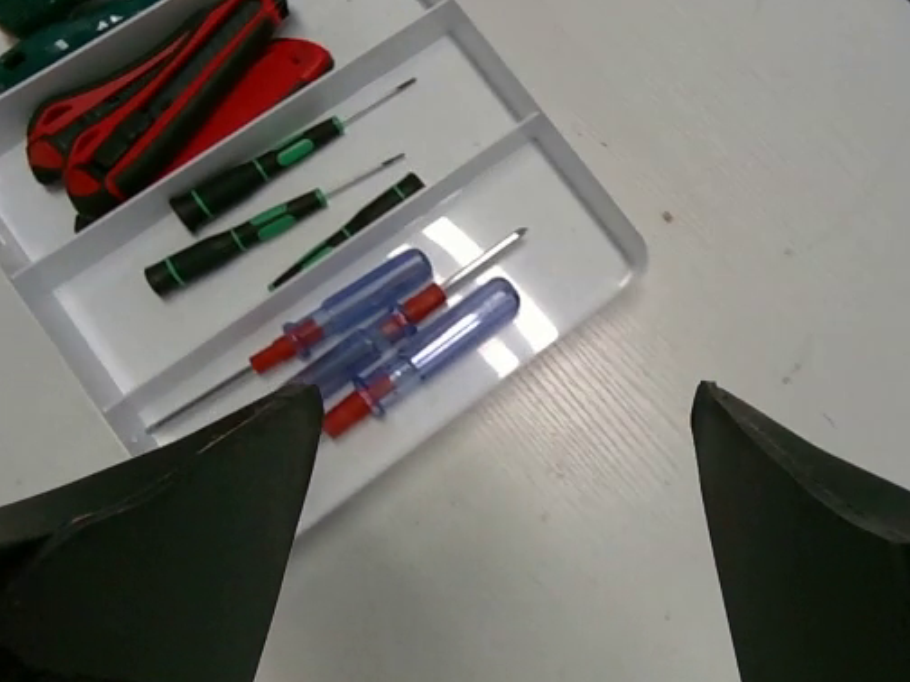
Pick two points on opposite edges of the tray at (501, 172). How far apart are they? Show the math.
Real size ≈ 27.8 cm
Edge pixels: (66, 364), (485, 41)
Apparent size = sqrt((485 - 66)^2 + (364 - 41)^2) = 529 px
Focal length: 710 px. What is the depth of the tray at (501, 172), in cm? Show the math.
Depth = focal length * real size / apparent size = 710 * 27.8 / 529 = 37.3 cm
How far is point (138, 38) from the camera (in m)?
0.37
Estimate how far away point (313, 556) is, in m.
0.36
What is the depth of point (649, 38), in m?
0.42
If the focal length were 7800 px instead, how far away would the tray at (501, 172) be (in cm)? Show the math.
Depth = focal length * real size / apparent size = 7800 * 27.8 / 529 = 409.9 cm
